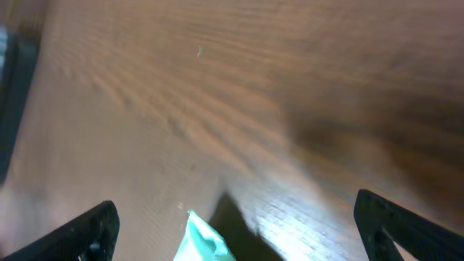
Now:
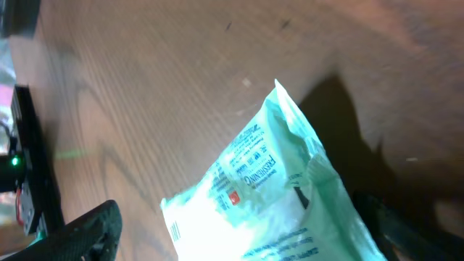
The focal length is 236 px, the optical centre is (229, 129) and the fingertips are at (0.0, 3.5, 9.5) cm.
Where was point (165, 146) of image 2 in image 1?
out of view
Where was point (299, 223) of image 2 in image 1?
out of view
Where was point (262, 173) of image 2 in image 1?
out of view
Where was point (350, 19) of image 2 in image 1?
[222, 162]
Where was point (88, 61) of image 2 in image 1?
[59, 205]
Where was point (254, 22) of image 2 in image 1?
[175, 167]
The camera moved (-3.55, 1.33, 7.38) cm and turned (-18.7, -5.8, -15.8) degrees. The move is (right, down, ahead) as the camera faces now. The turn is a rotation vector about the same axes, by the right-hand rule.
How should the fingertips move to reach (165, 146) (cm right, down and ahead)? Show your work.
Same point in image 1: out of view, so can't triangulate
Estimated depth ≈ 17.3 cm
Right of the camera = (x - centre x) * depth / focal length = (165 - 229) * 17.3 / 236 = -4.7 cm
Down from the camera = (y - centre y) * depth / focal length = (146 - 129) * 17.3 / 236 = 1.2 cm
From the fingertips = (right, down, depth) - fingertips = (-4.7, 1.2, 17.3) - (0.0, 3.5, 9.5) = (-4.7, -2.3, 7.8) cm
If I closed now, would that point be between the fingertips? no
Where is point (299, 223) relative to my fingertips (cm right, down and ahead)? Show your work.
Same point in image 1: out of view, so can't triangulate
Estimated depth ≈ 8.3 cm
Right of the camera = (x - centre x) * depth / focal length = (299 - 229) * 8.3 / 236 = 2.5 cm
Down from the camera = (y - centre y) * depth / focal length = (223 - 129) * 8.3 / 236 = 3.3 cm
From the fingertips = (right, down, depth) - fingertips = (2.5, 3.3, 8.3) - (0.0, 3.5, 9.5) = (2.5, -0.2, -1.2) cm
If I closed now, would that point be between the fingertips? maybe
